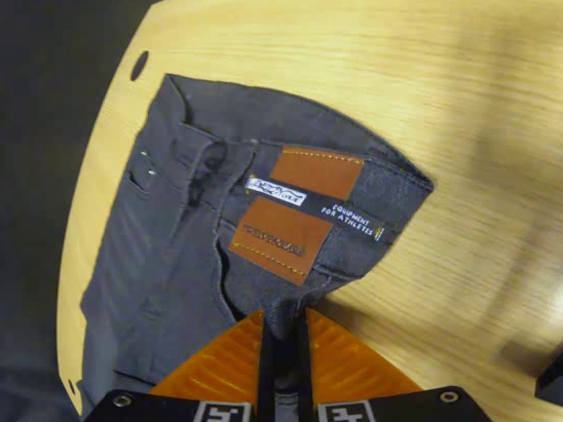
### Verify: the spot at pixel (52,319) has smaller depth from the camera than the spot at pixel (538,167).
Nope.

### Looking at this photo, would you say the spot at pixel (485,283) is nearer to the camera than the spot at pixel (308,226)?
Yep.

### quick check: the spot at pixel (335,15) or the spot at pixel (330,328) closer to cam?
The spot at pixel (330,328) sits closer.

### Judging from the image, how far is the spot at pixel (308,226) from the spot at pixel (52,319)? Roughly is fine.
I'd say 870 mm.

### What's the camera depth reading for the spot at pixel (471,226)? Roughly is fine.
About 117 mm from the camera.

### From the spot at pixel (485,283), how far is the spot at pixel (335,15)? Roughly is fine.
Estimated: 194 mm.

### What is the direct line distance between the spot at pixel (471,226) and the spot at pixel (538,167)? Roughly is fine.
The distance is about 39 mm.

